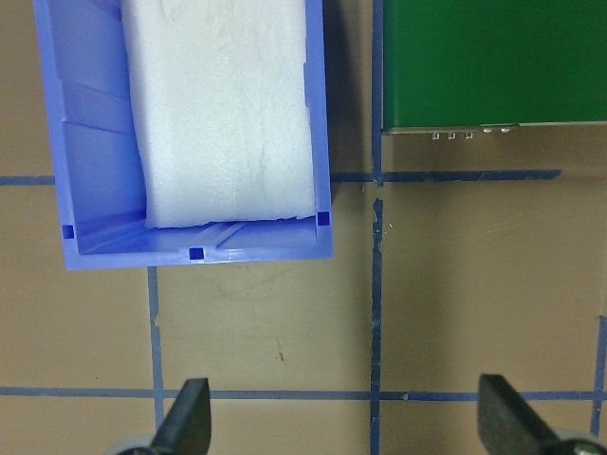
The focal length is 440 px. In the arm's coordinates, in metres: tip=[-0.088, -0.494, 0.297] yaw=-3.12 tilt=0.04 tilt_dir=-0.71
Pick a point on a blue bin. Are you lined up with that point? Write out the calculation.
Blue bin: pixel (85, 71)
Spot straight below the gripper: (328, 258)
Offset right in the picture ≈ -0.188 m
Offset up in the picture ≈ 0.169 m
Picture right, in the arm's axes = (cos(yaw), sin(yaw)) = (cos(-3.12), sin(-3.12)) = (-1.000, -0.022)
Picture up, in the arm's axes = (-sin(yaw), cos(yaw)) = (0.022, -1.000)
Move = offset right × picture right + offset up × picture up = -0.188 × (-1.000, -0.022) + 0.169 × (0.022, -1.000) = (0.192, -0.165) m
Goal = tip + move = (-0.088, -0.494) + (0.192, -0.165) = (0.104, -0.659) m
Length of the move = √(0.192² + (-0.165)²) = 0.253 m
Lined up (within 0.02 m)? 0.253 ≥ 0.02, so no
